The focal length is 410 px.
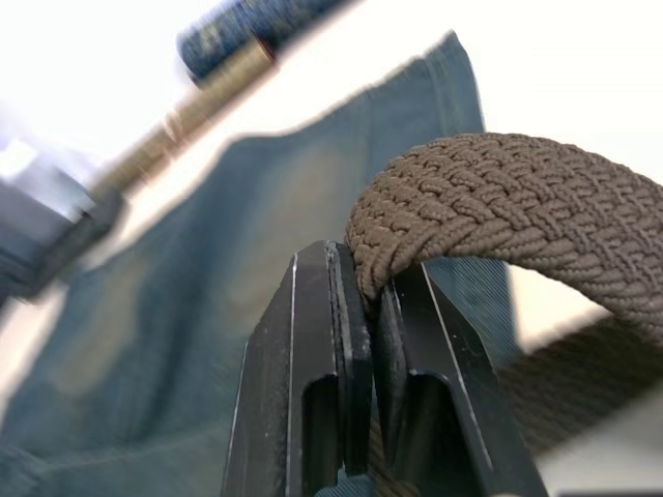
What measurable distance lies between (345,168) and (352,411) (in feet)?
0.72

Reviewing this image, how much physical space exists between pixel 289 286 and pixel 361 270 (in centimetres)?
1.3

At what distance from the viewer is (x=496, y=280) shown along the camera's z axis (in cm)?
14.5

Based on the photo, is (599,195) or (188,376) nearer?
(599,195)

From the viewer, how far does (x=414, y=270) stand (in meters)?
0.07

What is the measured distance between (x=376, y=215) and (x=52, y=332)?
523 mm

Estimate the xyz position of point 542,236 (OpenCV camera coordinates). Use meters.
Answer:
(0.033, -0.001, 0.062)

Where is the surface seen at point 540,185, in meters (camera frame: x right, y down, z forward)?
(0.033, -0.009, 0.064)

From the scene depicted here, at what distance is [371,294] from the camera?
6.8 centimetres

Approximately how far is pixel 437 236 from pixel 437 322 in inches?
0.54

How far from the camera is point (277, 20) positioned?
0.54 meters

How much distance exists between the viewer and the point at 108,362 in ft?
1.02

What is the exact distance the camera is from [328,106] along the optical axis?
346 millimetres

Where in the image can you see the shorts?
(260, 260)

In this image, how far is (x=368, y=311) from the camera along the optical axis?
0.226ft

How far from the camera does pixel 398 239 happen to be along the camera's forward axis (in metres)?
0.07

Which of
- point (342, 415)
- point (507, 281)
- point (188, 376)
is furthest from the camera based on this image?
point (188, 376)

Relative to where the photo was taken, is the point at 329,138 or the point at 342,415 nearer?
the point at 342,415
